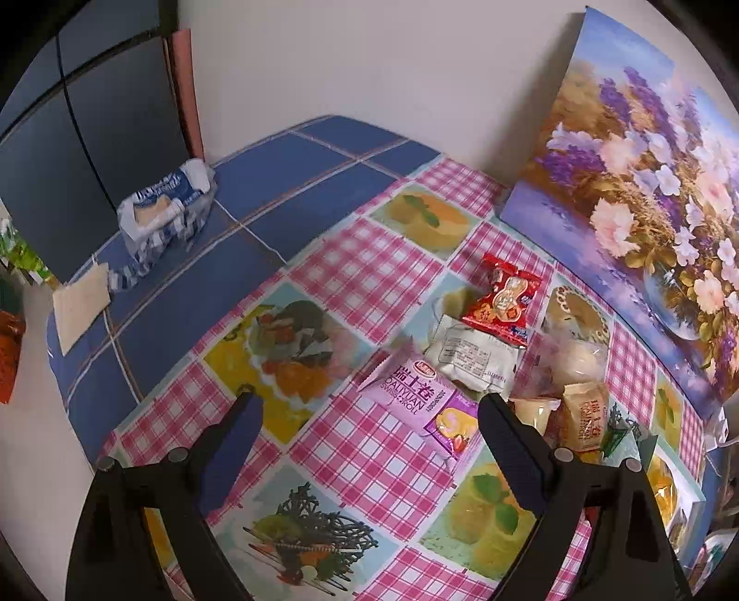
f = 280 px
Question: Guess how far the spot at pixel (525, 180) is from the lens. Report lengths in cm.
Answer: 31.5 cm

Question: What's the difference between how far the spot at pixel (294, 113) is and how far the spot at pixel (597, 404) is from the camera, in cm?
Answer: 42.2 cm

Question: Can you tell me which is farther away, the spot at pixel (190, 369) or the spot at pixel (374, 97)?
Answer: The spot at pixel (374, 97)

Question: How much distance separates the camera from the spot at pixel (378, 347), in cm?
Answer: 25.7 cm

